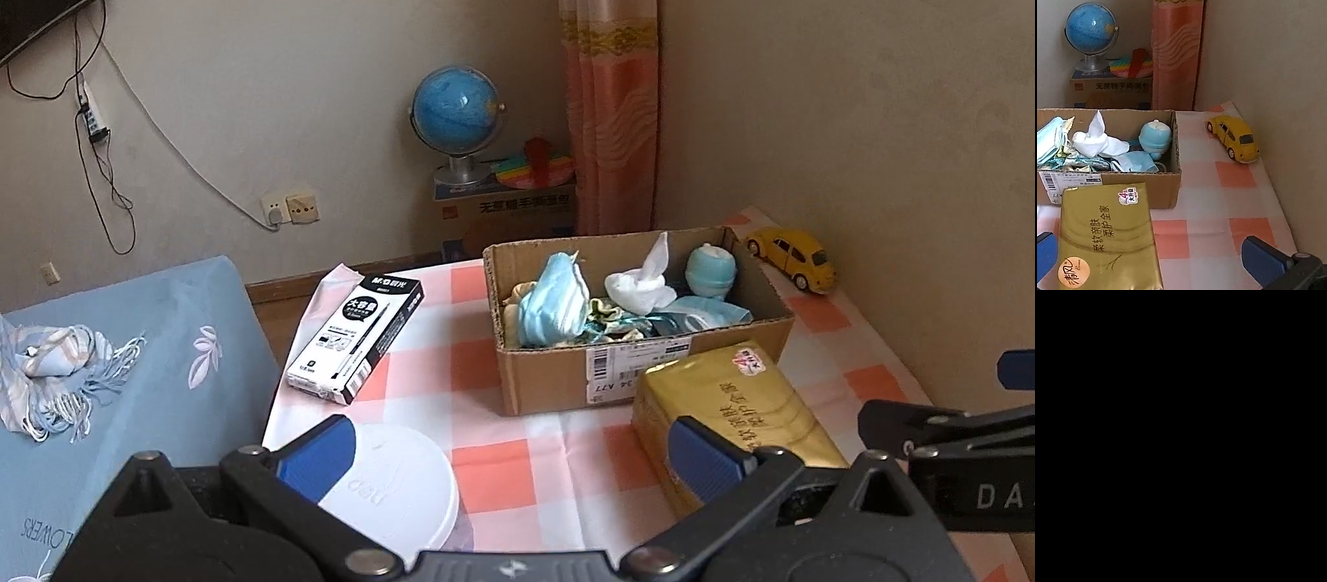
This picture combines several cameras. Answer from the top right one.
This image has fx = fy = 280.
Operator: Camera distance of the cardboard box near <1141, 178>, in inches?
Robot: It's about 12.5 inches away.
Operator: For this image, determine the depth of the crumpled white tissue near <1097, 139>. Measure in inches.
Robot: Close to 13.6 inches.
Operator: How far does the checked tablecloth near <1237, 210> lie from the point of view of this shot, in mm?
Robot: It's about 371 millimetres away.
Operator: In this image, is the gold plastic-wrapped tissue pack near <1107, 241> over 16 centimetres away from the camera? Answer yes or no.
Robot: yes
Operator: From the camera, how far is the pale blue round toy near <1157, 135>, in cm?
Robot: Looks like 39.2 centimetres.
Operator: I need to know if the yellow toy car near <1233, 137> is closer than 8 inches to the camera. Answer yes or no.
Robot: no
